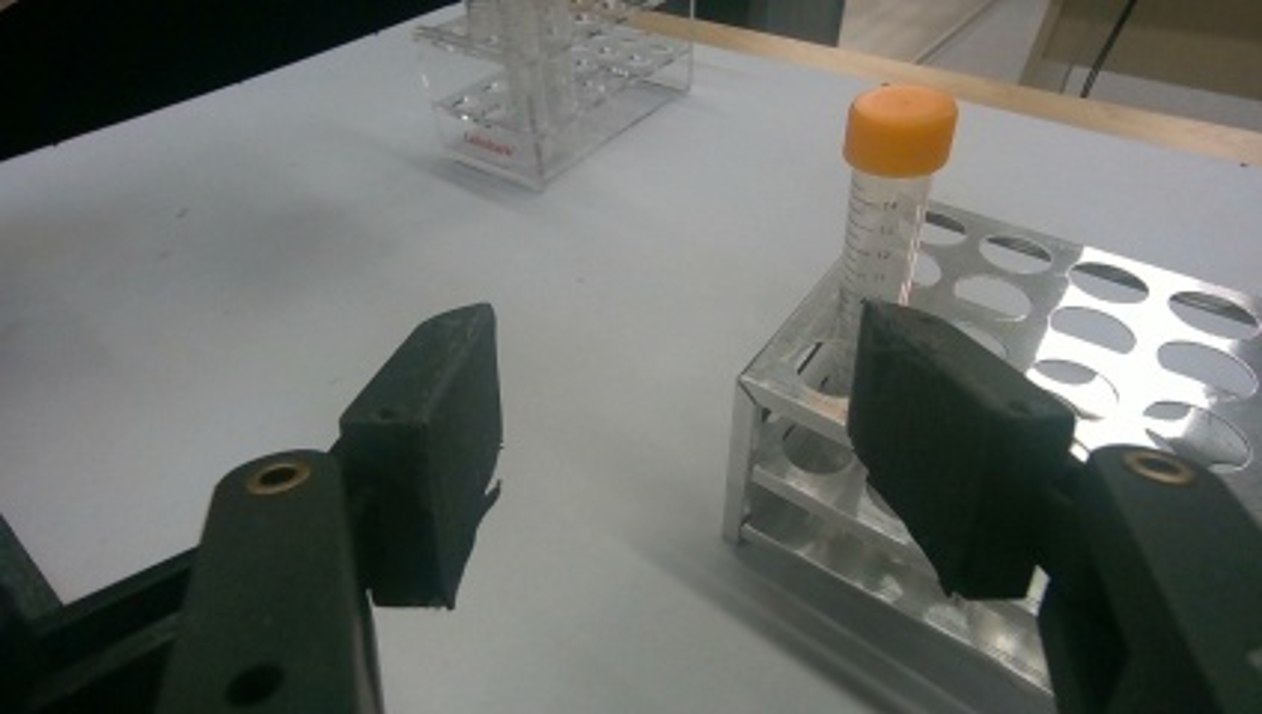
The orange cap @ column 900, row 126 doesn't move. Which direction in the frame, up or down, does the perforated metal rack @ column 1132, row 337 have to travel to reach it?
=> up
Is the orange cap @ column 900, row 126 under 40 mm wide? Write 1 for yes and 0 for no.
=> 1
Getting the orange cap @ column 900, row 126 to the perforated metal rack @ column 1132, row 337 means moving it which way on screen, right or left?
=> right
